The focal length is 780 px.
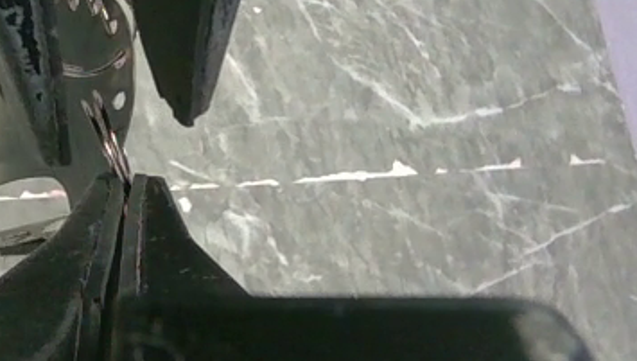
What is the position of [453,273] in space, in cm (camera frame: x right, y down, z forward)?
(8.0, 5.6, 51.8)

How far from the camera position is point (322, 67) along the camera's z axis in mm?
473

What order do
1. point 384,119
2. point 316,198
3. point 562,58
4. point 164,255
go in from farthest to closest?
point 562,58 > point 384,119 > point 316,198 > point 164,255

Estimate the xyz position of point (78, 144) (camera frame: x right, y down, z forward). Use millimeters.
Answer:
(-46, -7, 143)

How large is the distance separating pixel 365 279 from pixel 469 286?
0.298ft

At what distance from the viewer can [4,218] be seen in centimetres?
32.5

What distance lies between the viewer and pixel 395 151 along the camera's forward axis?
50.4 cm

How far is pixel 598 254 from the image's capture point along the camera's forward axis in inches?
24.80

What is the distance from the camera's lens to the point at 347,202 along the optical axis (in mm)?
467

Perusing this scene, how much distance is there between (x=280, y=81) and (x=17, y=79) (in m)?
0.343

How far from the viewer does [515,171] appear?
0.583m

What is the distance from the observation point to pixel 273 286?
0.420 meters

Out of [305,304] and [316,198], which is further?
[316,198]

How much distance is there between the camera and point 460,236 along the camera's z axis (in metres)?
0.529

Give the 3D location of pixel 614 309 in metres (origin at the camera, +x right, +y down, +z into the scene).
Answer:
(0.209, 0.091, 0.628)

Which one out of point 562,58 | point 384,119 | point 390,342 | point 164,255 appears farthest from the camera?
point 562,58

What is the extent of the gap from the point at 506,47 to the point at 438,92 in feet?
0.319

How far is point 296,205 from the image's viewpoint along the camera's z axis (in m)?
0.440

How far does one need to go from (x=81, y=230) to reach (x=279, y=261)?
1.050 feet

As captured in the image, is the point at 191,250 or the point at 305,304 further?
the point at 191,250

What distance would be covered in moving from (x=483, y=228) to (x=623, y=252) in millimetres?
164

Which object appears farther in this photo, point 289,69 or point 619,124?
point 619,124

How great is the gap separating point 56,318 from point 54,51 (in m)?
0.049
